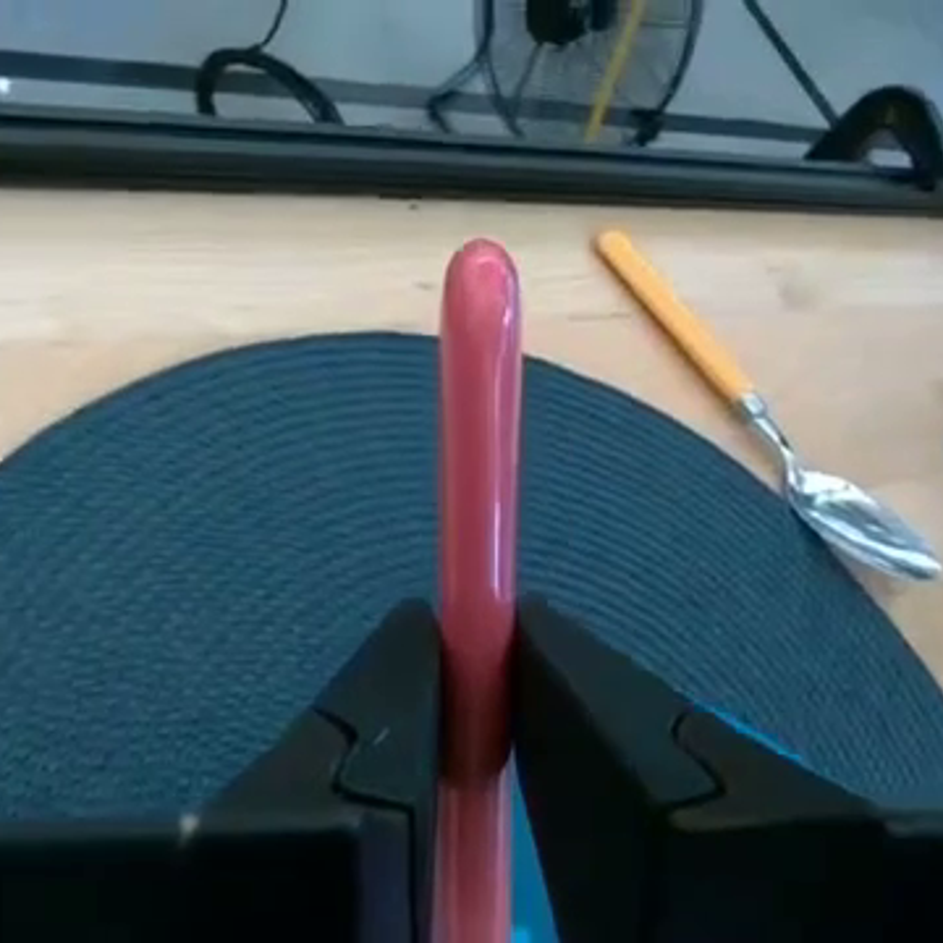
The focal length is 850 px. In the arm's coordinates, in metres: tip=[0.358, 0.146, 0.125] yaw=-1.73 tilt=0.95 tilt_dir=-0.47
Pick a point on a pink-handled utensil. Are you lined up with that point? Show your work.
Pink-handled utensil: at (483, 446)
Where the gripper would land if it went straight down: (465, 628)
Error right in the image ≈ -0.010 m, ignoring height (the point only appears right of the landing spot because of the viewpoint)
Error up in the image ≈ 0.011 m
Image right, in the arm's axes = (cos(yaw), sin(yaw)) = (cos(-1.73), sin(-1.73)) = (-0.159, -0.987)
Image up, in the arm's axes = (-sin(yaw), cos(yaw)) = (0.987, -0.159)
Move = error right * image right + error up * image up = -0.010 * (-0.159, -0.987) + 0.011 * (0.987, -0.159) = (0.012, 0.008) m
New position = tip + move = (0.358, 0.146) + (0.012, 0.008) = (0.370, 0.154) m
Length of the move = sqrt(0.012^2 + 0.008^2) = 0.014 m
Lined up (within 0.02 m)? 0.014 < 0.02, so yes
